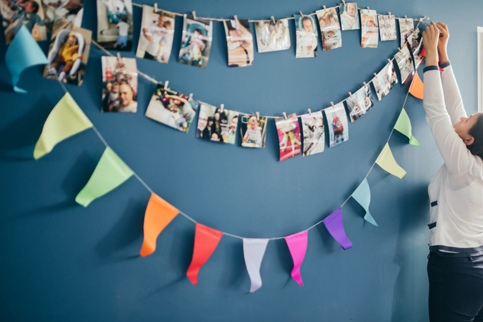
Input: For the log: distance between the orange pennant @ 156,222 and the red pennant @ 202,249 in millimetres?
Output: Around 167 millimetres
Input: What's the range from the camera to the triangular pennant flag @ 61,125 in millimetres?
Output: Around 1039 millimetres
Input: How much distance lies between the triangular pennant flag @ 61,125 and the paper flag @ 23,55, point to point in millimetres?
Output: Around 196 millimetres
